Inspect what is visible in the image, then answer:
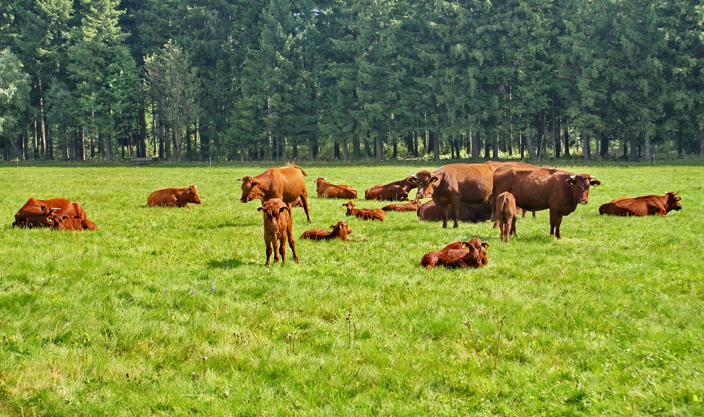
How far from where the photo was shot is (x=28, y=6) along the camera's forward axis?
6391 cm

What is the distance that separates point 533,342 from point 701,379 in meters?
1.42

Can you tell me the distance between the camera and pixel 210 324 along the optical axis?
5895mm

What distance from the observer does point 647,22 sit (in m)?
49.7

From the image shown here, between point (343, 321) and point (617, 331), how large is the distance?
117 inches

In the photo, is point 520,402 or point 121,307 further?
point 121,307

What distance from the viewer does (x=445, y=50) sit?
185ft

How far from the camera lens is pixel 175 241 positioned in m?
10.9

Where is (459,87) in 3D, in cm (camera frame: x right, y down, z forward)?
(1093, -1233, 5319)

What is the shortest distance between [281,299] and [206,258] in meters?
2.96

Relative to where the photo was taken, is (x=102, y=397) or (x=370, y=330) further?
(x=370, y=330)

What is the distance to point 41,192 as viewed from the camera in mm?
21062

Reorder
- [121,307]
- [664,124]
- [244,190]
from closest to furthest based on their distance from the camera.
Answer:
1. [121,307]
2. [244,190]
3. [664,124]

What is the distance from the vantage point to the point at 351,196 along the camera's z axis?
20297 millimetres

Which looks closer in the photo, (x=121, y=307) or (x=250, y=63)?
(x=121, y=307)

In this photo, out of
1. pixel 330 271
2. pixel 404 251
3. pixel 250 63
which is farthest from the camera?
pixel 250 63

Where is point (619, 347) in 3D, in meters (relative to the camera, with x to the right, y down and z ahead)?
(2.63, 1.37, 5.14)

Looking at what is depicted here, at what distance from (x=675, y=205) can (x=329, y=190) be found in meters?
11.6

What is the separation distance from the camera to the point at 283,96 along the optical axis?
56906 mm

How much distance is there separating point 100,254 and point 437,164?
43659 millimetres

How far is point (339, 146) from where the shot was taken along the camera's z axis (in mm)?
63844

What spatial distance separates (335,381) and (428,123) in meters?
52.2

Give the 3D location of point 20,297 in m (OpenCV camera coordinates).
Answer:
(-4.20, 1.12, 6.63)
